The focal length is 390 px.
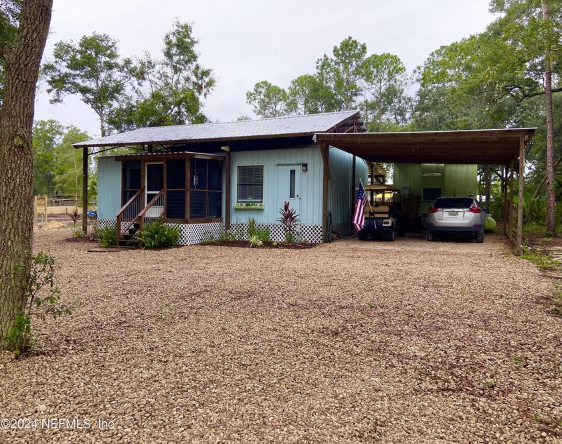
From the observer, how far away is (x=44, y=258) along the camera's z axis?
10.2 ft

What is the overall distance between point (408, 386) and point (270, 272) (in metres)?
4.52

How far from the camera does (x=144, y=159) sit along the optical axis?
39.9ft

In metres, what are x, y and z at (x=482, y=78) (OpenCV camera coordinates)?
(7.46, -5.30, 14.59)

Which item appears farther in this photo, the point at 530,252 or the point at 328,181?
the point at 328,181

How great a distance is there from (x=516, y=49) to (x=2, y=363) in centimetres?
1653

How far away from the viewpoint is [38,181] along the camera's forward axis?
47.6 m

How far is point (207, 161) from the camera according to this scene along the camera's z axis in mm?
12523

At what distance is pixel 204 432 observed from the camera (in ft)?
7.06

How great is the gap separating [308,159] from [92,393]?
33.7ft

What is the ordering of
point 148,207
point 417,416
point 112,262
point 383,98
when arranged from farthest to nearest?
point 383,98 → point 148,207 → point 112,262 → point 417,416

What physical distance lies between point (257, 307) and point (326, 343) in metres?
1.36

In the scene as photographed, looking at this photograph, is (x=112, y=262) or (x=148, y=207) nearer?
(x=112, y=262)

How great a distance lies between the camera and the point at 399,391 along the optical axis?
2619 mm

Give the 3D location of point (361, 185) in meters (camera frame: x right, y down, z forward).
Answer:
(2.38, -1.08, 11.62)

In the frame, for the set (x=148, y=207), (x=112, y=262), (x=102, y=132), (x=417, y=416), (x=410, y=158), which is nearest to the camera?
(x=417, y=416)

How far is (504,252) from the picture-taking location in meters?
9.72

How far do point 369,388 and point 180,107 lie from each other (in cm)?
2669

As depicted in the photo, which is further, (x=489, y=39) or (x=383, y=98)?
(x=383, y=98)

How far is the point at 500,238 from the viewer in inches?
531

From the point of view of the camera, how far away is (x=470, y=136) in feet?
30.3

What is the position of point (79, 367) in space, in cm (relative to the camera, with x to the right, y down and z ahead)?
(-152, 110, 298)

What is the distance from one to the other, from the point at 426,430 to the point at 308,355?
119 centimetres
